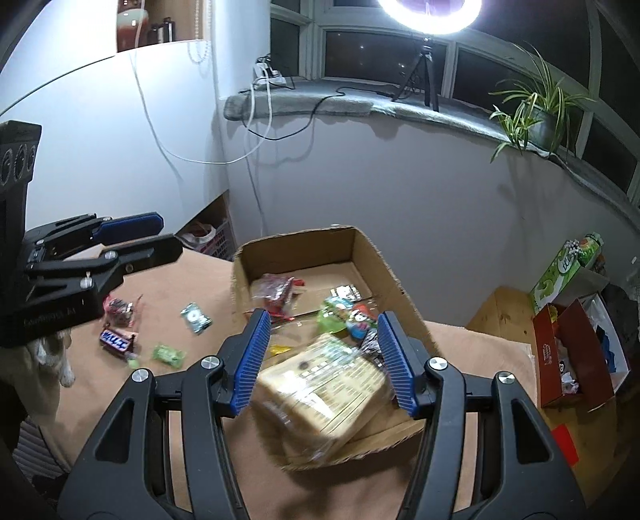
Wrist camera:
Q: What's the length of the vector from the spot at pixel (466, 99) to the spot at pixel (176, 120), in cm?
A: The Euclidean distance from the spot at pixel (466, 99) to the spot at pixel (176, 120) measures 127.3 cm.
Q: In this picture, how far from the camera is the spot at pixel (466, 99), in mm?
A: In camera coordinates, the spot at pixel (466, 99) has a depth of 915 mm.
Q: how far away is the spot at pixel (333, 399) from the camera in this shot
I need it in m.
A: The spot at pixel (333, 399) has a depth from the camera of 0.158 m.
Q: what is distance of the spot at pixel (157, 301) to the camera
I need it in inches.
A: Measured from the camera, the spot at pixel (157, 301) is 11.8 in away.
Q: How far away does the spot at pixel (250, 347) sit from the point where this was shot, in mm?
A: The camera is separated from the spot at pixel (250, 347) by 89 mm.
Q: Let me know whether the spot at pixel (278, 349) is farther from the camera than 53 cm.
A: No.
